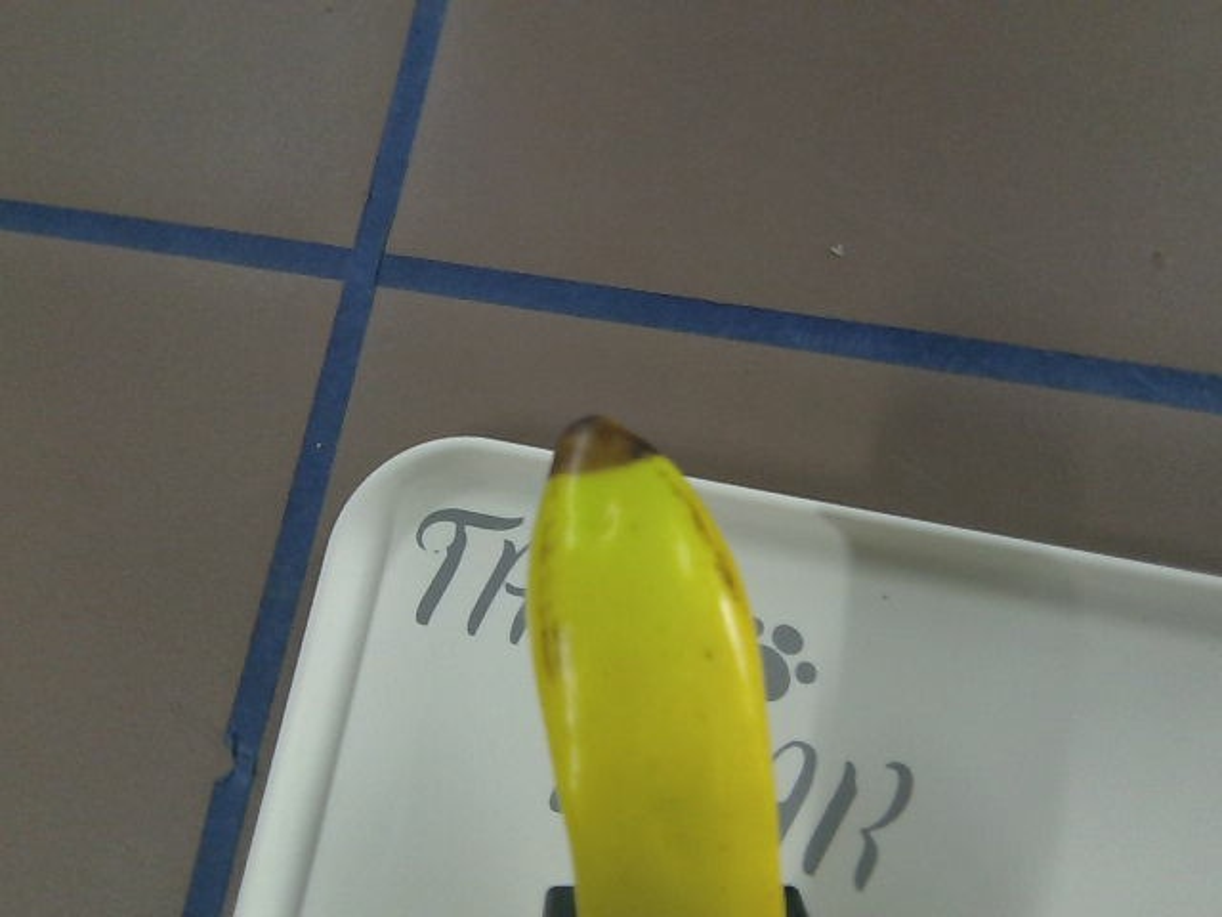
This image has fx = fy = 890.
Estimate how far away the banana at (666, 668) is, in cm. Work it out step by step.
Physical size ≈ 3.6 cm
Edges: (539, 687), (760, 655)
Size in the image = √((760 - 539)² + (687 - 655)²) = 223 px
Depth = focal length · physical size / size in the image = 890 · 3.6 / 223 = 14.4 cm
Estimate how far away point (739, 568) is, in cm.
21.9
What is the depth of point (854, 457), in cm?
22.3
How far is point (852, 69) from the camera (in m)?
0.243
